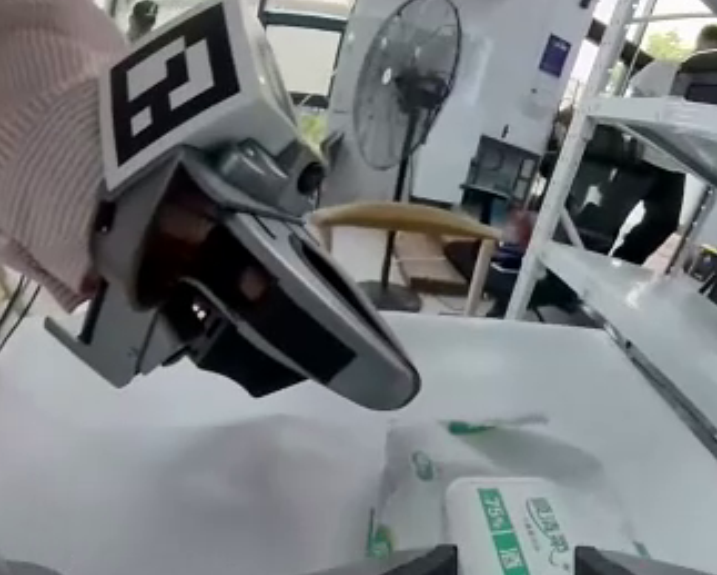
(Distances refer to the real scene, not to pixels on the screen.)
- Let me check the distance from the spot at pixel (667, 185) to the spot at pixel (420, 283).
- approx. 138.2 cm
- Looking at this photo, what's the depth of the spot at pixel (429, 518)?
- approx. 11.3 cm
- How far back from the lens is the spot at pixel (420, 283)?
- approx. 201.9 cm
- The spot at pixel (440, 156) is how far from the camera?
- approx. 353.5 cm
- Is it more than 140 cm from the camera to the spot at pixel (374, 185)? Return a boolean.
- true
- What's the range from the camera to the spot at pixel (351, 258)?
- approx. 243.3 cm
